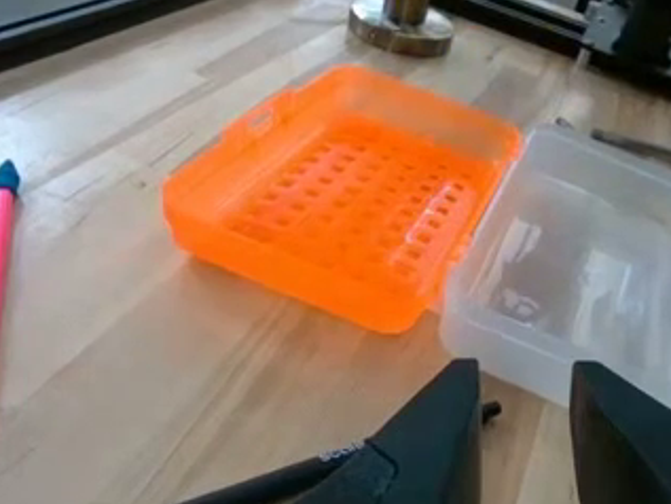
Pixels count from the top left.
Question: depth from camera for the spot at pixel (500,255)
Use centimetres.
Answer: around 38.1 centimetres

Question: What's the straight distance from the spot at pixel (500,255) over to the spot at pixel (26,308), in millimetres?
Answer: around 230 millimetres

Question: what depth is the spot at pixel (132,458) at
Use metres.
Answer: around 0.251 metres

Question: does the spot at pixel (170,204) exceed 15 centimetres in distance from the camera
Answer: yes

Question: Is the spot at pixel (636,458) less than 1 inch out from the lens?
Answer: no

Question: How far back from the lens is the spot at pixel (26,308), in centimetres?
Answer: around 30.2 centimetres

